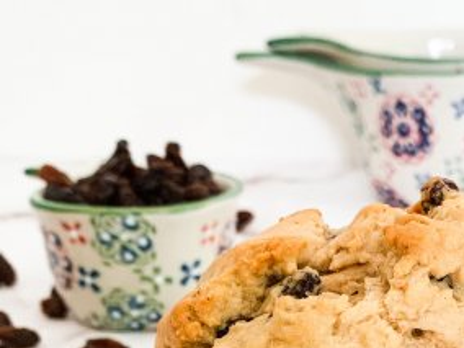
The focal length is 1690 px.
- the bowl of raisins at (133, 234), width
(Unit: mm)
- 59 millimeters.
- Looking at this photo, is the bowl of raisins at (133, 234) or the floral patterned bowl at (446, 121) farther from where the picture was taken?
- The floral patterned bowl.
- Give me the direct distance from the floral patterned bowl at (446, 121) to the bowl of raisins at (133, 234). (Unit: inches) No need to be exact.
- 6 inches.
